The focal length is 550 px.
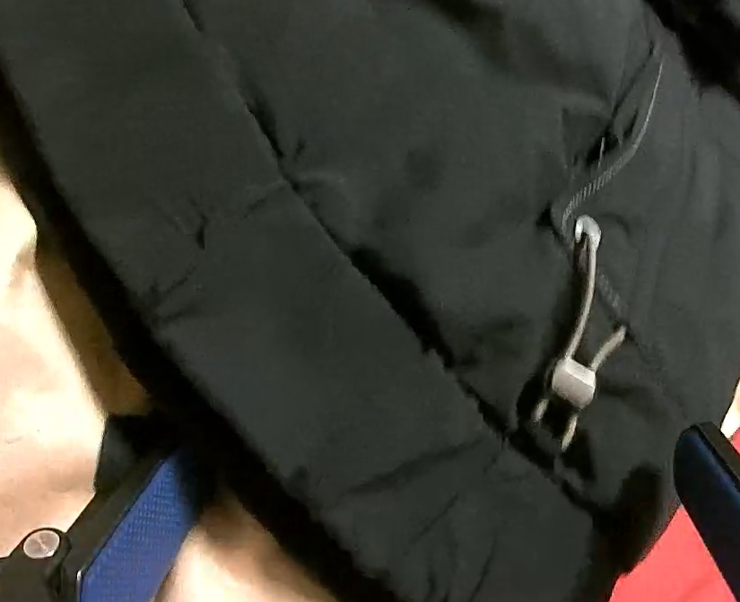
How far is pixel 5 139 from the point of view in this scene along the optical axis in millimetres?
82

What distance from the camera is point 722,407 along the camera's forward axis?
4.96 inches

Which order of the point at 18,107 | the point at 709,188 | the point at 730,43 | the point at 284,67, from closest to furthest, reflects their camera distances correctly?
1. the point at 18,107
2. the point at 284,67
3. the point at 709,188
4. the point at 730,43

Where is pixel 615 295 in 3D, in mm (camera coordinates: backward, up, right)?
(-115, 1, 55)

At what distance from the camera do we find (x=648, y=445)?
0.338 feet

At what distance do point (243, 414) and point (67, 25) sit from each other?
7.3 centimetres

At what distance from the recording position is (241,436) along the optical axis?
0.080 m

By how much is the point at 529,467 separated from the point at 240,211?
6.7cm

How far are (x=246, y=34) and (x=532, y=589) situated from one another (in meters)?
0.113

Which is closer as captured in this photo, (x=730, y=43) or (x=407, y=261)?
(x=407, y=261)

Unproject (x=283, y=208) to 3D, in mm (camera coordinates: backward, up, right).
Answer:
(-92, 15, -15)

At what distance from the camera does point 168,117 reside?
0.284 feet

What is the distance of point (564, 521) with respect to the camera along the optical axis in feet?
0.298

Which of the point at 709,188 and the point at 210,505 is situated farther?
the point at 709,188

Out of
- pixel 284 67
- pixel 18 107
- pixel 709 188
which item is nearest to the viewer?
pixel 18 107

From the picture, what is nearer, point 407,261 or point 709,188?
point 407,261

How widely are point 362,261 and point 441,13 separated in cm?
6.7

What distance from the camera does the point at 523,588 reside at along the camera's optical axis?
82 millimetres

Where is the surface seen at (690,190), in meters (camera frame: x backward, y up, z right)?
(-0.151, 0.035, 0.101)

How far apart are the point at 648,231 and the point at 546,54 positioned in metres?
0.056

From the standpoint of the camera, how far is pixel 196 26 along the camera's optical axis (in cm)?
9.1

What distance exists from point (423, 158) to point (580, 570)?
0.280 ft

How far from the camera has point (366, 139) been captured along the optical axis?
10.3 centimetres
